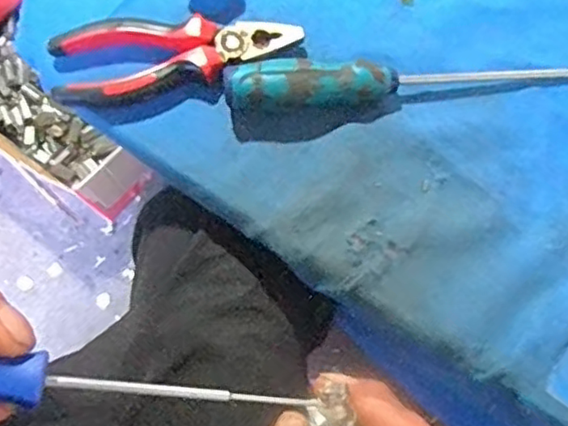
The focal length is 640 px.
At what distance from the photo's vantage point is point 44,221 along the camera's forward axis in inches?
42.39

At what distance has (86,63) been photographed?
42.3 cm

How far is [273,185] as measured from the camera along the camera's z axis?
39.9cm

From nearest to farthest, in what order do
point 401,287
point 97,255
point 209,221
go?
point 401,287, point 209,221, point 97,255

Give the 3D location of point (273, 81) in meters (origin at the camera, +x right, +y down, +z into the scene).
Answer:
(-0.006, -0.080, 0.384)

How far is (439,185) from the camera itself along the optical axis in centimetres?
39.6

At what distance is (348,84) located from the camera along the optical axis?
0.39 m

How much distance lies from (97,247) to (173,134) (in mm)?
686

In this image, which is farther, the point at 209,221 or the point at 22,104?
the point at 22,104

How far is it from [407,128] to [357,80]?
0.151 feet

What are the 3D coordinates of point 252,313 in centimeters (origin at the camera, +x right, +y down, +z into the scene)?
(-2.0, 6.6, 42.3)

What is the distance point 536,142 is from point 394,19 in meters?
0.13

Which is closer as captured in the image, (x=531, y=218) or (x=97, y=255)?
(x=531, y=218)

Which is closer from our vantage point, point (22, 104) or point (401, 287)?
point (401, 287)

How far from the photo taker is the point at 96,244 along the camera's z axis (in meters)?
1.05

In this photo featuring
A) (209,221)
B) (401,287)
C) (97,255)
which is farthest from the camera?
(97,255)

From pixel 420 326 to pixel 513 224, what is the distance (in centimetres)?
8.7

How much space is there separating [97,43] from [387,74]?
0.19m

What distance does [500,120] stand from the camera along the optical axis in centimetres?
40.8

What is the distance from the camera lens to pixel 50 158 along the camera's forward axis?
106.6 cm

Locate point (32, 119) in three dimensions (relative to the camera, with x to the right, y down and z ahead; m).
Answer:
(-0.410, -0.153, 1.058)

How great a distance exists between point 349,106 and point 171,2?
0.15 metres

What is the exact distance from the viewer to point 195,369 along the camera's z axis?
41.2 centimetres
